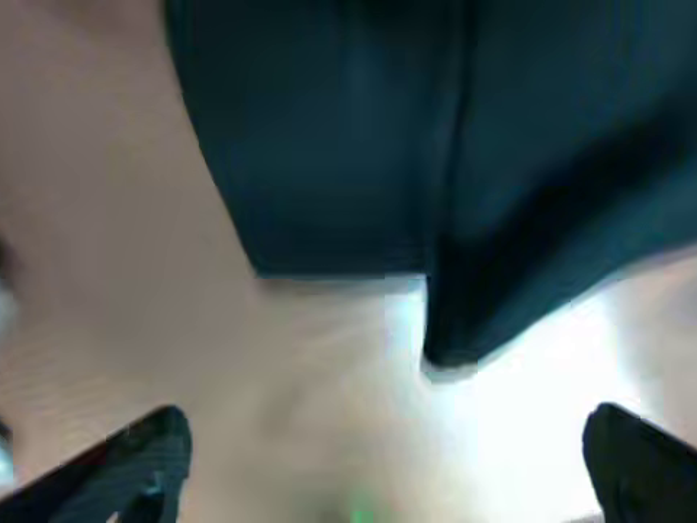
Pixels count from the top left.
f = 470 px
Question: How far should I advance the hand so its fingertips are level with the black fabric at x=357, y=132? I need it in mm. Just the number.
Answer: 92

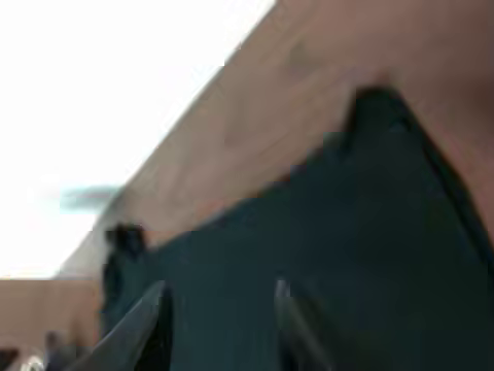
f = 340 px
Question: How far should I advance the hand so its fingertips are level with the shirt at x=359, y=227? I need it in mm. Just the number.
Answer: 105

